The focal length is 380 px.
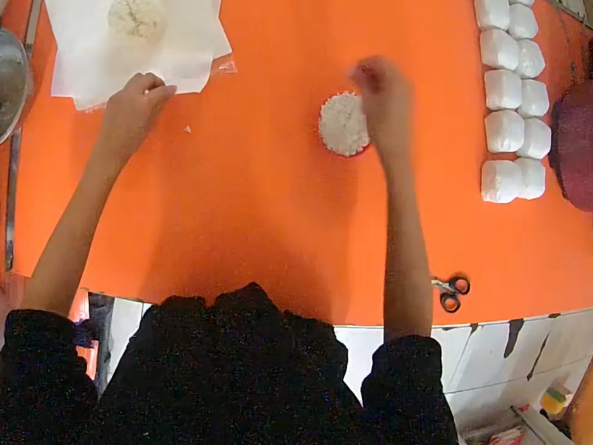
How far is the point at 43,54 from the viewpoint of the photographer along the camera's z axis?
17.19 inches

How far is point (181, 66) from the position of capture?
0.477 m

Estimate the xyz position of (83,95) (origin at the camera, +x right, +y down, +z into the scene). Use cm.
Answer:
(-30.7, -18.6, 45.9)

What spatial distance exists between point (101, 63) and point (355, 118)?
1.244 feet

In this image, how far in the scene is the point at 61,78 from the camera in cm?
45.0

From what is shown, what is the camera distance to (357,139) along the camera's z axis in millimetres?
511

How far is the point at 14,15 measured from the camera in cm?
41.3

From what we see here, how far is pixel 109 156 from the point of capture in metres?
0.393

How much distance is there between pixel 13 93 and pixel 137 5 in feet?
0.863

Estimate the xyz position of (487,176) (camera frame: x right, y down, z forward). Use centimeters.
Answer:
(34.5, -6.2, 59.4)

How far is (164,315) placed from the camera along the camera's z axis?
429mm

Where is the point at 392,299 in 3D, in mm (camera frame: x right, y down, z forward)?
(119, 92, 435)

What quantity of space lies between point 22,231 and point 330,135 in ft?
1.678

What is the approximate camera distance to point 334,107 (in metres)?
0.493

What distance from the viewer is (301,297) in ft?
1.978
